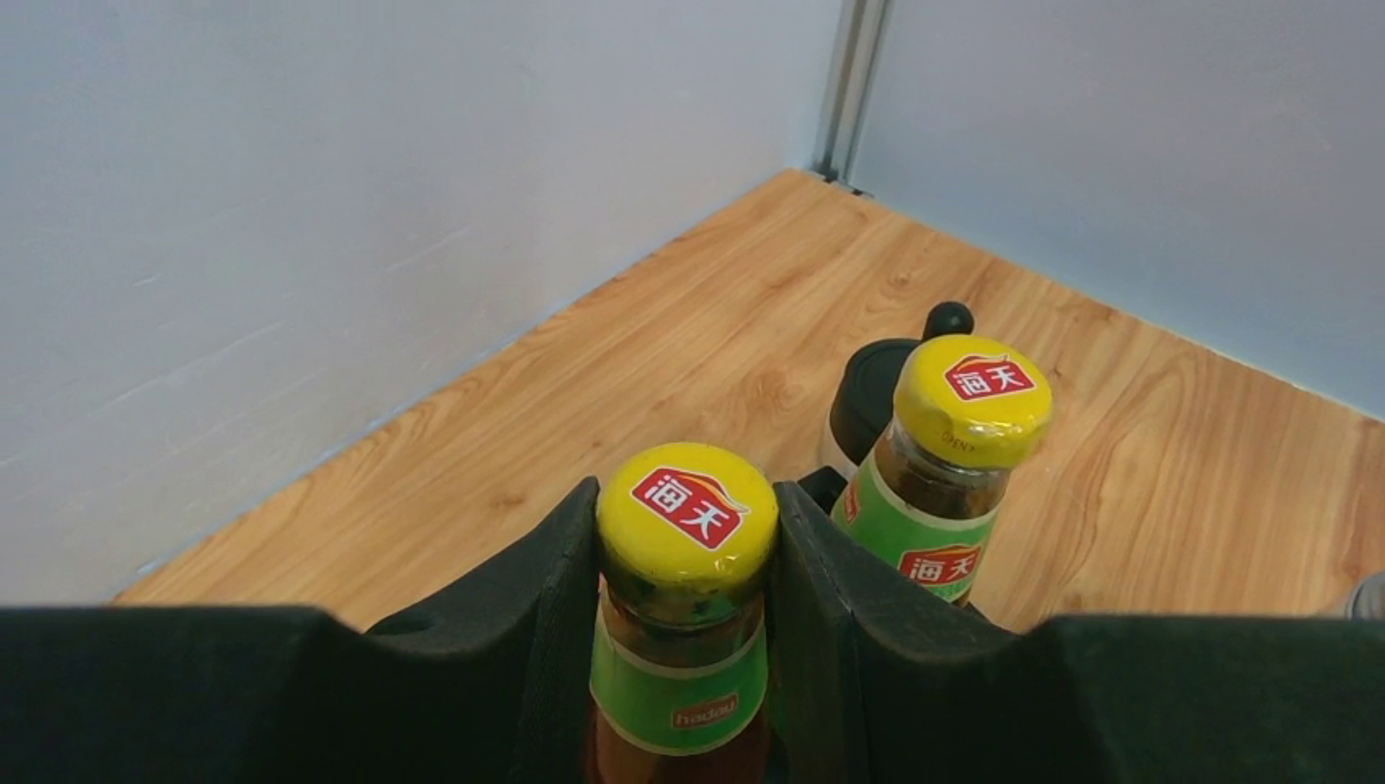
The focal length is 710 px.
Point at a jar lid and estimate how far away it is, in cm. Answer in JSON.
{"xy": [685, 505], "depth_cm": 12.2}
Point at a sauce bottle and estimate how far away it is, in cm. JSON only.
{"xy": [974, 396], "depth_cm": 15.0}
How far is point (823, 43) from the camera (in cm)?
56.7
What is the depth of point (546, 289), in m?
0.438
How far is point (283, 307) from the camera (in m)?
0.301
